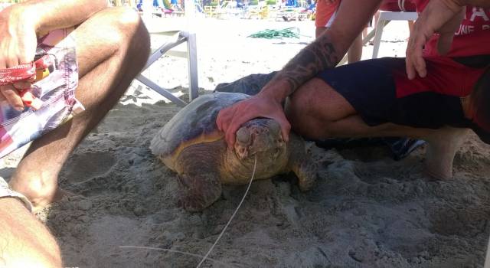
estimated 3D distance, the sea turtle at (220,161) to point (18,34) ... 0.8 m
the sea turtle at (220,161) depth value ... 2.1 m
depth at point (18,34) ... 1.6 m
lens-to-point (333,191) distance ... 2.1 m
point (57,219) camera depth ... 1.9 m
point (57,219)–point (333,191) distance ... 0.9 m
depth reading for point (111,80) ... 2.0 m
